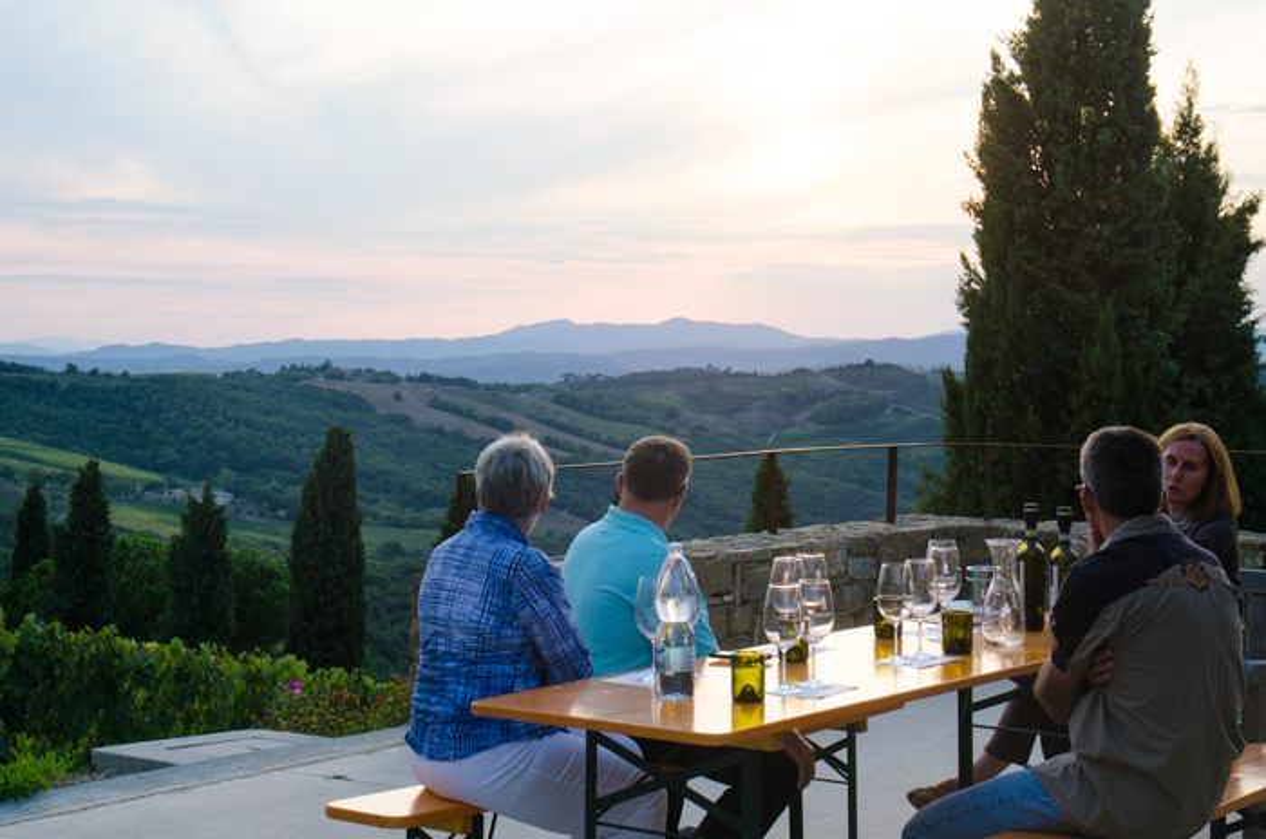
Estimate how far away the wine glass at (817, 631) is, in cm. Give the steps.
Opposite edges: (816, 578), (815, 688)
Real size ~ 24.8 cm
Size in pixels = sqrt((816 - 815)**2 + (688 - 578)**2) = 110 px
Focal length ~ 1110 px
Distance = focal length * real size / size in pixels = 1110 * 24.8 / 110 = 250.3 cm
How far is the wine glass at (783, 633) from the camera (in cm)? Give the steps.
Opposite edges: (783, 583), (783, 696)
Real size ~ 24.8 cm
Size in pixels = 696 - 583 = 113 px
Distance = focal length * real size / size in pixels = 1110 * 24.8 / 113 = 243.6 cm
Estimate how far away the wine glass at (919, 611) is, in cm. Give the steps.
Opposite edges: (920, 558), (925, 663)
Real size ~ 26.3 cm
Size in pixels = sqrt((925 - 920)**2 + (663 - 558)**2) = 105 px
Distance = focal length * real size / size in pixels = 1110 * 26.3 / 105 = 278.0 cm
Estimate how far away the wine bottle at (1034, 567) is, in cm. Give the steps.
Opposite edges: (1032, 502), (1032, 631)
Real size ~ 36.4 cm
Size in pixels = 631 - 502 = 129 px
Distance = focal length * real size / size in pixels = 1110 * 36.4 / 129 = 313.2 cm
